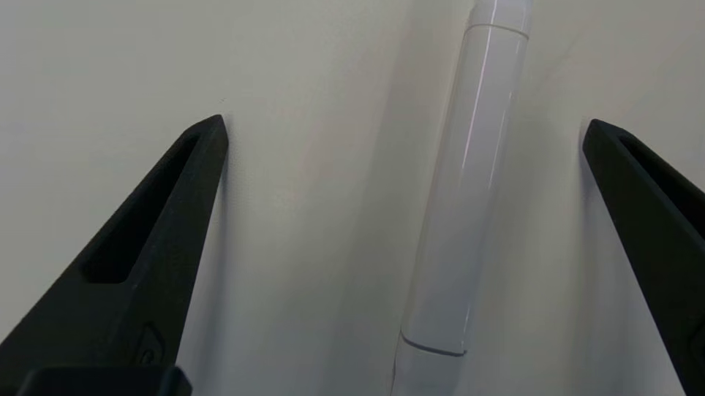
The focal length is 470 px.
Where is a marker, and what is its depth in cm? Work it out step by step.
Position in the image: (446, 275)
Edge pixels: (439, 147), (501, 160)
Size in the image = sqrt((501 - 439)^2 + (160 - 147)^2) = 63 px
Physical size ≈ 1.6 cm
Depth = focal length * physical size / size in the image = 470 * 1.6 / 63 = 11.9 cm
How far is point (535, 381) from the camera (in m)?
0.13
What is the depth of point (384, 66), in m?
0.13
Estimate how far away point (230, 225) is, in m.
0.13
